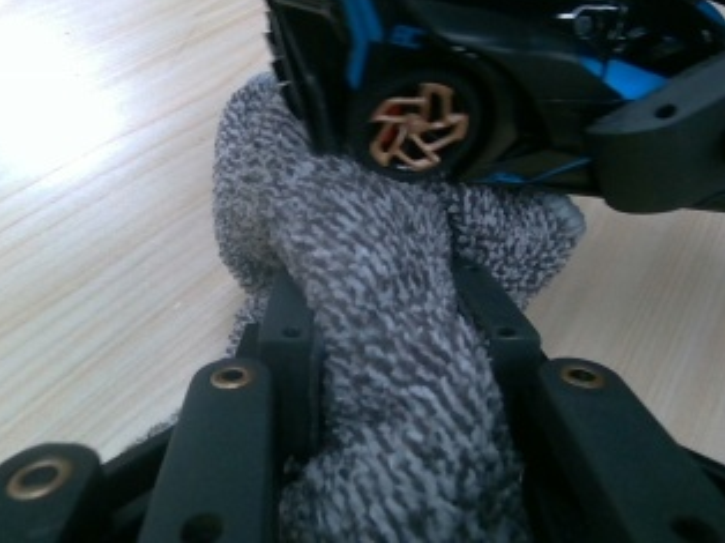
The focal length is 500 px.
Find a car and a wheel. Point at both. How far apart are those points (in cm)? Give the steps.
Car: at (451, 84), depth ≈ 7.8 cm
Wheel: at (414, 123), depth ≈ 8.3 cm
Difference across the image ≈ 0.7 cm
Depth difference = 8.3 − 7.8 = 0.5 cm
Straight-line distance = √(difference across the image² + depth difference²) = √(0.7² + 0.5²) = 0.9 cm
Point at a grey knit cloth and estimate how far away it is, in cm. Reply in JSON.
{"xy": [409, 477], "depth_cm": 6.0}
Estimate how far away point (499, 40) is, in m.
0.077
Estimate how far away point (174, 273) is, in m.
0.179
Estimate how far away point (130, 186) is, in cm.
20.0
